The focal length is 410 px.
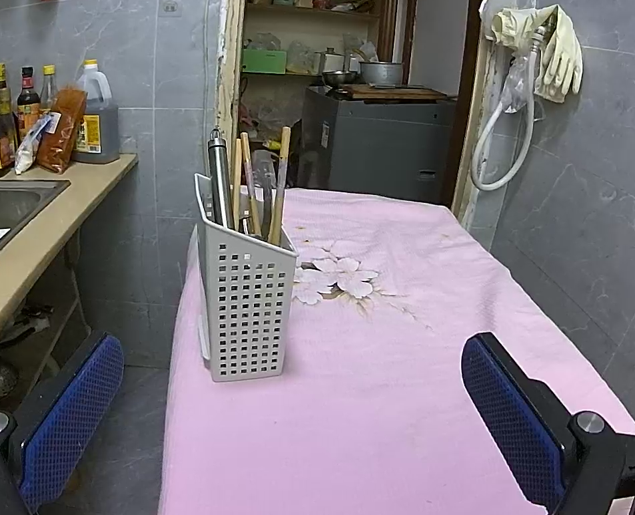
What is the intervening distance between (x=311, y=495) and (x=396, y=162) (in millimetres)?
1345

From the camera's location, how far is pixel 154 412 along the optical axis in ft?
3.71

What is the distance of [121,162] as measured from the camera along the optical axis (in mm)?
895

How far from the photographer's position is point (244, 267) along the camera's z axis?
12.55 inches

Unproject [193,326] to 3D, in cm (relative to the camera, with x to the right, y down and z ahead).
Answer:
(-13.6, 7.8, 43.6)

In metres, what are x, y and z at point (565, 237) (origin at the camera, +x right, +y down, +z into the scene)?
(0.626, -0.037, 0.899)

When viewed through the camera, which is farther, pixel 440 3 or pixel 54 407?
pixel 440 3

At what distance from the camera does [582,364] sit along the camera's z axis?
42.6cm

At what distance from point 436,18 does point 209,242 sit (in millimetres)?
1779

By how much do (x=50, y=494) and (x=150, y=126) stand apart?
1019 mm

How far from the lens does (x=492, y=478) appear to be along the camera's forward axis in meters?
0.29

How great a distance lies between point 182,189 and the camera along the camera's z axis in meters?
1.03

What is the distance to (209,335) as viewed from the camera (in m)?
0.34

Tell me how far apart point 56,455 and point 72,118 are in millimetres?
934

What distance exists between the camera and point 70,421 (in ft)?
0.25

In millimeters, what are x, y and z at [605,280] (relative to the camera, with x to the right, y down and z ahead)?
(649, 67, 759)

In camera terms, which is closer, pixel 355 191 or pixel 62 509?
pixel 62 509

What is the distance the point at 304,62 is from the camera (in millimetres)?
2085

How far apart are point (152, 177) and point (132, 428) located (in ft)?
2.41

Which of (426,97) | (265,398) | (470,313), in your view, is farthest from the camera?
(426,97)

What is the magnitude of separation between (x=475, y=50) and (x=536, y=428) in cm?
120.6

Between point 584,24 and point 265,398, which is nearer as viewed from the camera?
point 265,398

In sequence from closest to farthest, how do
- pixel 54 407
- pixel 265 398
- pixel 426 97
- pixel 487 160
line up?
1. pixel 54 407
2. pixel 265 398
3. pixel 487 160
4. pixel 426 97
